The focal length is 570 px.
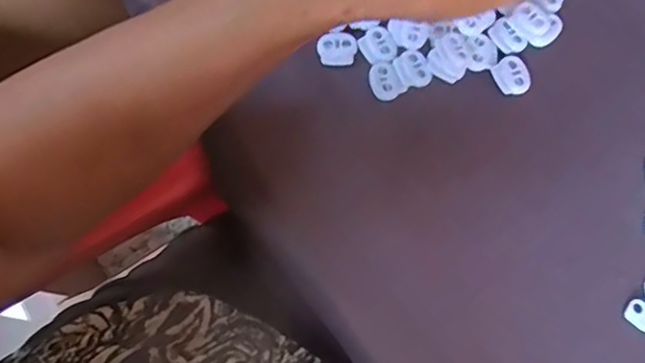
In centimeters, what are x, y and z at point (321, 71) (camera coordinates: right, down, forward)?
(-0.1, -6.1, 32.1)

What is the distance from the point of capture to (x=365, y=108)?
319 mm

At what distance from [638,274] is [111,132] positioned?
263mm

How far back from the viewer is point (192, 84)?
9.35 inches

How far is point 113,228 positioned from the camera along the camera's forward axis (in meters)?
0.319

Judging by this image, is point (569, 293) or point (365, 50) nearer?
point (569, 293)

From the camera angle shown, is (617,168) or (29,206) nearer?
(29,206)

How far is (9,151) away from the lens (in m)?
0.247

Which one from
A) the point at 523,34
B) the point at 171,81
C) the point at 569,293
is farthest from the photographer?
the point at 523,34

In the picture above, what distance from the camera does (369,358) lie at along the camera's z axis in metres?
0.302

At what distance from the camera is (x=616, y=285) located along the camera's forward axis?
28.9 cm

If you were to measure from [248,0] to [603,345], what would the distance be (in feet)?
0.762

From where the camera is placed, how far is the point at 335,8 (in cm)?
21.9

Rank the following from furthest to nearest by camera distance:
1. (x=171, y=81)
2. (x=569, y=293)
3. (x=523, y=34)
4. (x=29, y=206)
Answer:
(x=523, y=34) → (x=569, y=293) → (x=29, y=206) → (x=171, y=81)

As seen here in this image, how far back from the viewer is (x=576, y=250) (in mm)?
298

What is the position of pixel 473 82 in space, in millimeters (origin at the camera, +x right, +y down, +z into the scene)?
(84, -55, 318)

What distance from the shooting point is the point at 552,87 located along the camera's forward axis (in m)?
0.319

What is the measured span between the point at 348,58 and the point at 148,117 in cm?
12.4

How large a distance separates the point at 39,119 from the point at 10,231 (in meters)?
0.057

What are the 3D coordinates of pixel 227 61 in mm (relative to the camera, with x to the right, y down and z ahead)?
(-39, -49, 233)

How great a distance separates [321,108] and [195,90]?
0.096 metres

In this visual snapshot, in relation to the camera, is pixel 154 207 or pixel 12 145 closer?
pixel 12 145

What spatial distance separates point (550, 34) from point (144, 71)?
0.224 meters
